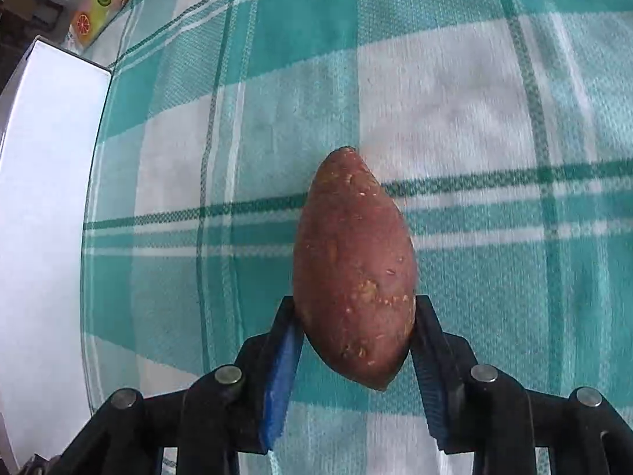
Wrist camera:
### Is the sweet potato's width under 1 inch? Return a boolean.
false

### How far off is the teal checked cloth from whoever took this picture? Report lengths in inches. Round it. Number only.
5

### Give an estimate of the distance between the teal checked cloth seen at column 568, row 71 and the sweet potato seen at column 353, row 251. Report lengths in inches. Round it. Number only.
5

